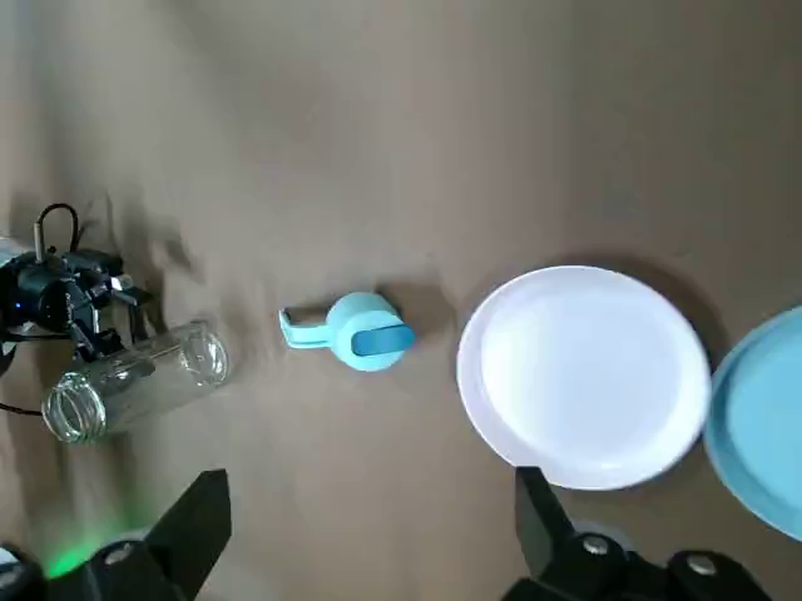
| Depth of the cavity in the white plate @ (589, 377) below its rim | 1.3 cm |
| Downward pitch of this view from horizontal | 62° |
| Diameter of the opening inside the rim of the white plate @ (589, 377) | 17.5 cm |
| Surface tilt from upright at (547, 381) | 89° |
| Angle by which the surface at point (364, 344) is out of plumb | 56° |
